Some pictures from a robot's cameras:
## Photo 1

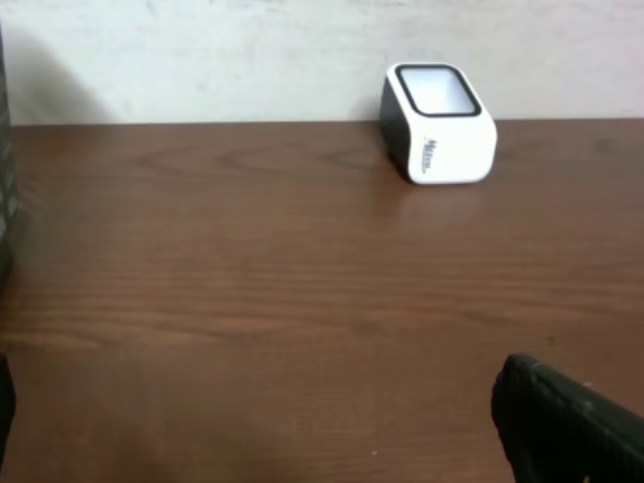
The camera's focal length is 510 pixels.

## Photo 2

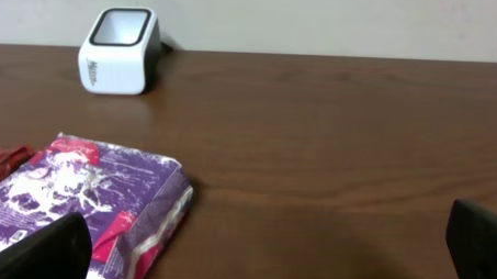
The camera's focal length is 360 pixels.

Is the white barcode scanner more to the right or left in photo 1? right
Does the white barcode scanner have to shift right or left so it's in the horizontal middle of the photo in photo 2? right
